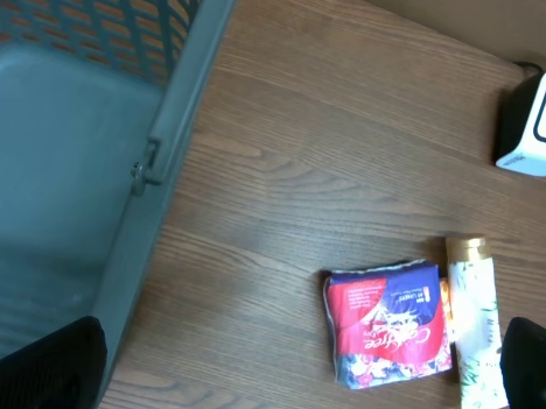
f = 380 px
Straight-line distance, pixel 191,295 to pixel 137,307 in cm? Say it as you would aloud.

six centimetres

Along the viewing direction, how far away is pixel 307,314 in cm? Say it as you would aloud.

forty-six centimetres

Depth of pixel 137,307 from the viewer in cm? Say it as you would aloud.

forty-three centimetres

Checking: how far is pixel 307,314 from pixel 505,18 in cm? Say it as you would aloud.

forty-six centimetres

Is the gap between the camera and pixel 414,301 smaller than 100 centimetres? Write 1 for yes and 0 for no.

1

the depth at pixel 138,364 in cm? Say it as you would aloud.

forty-three centimetres

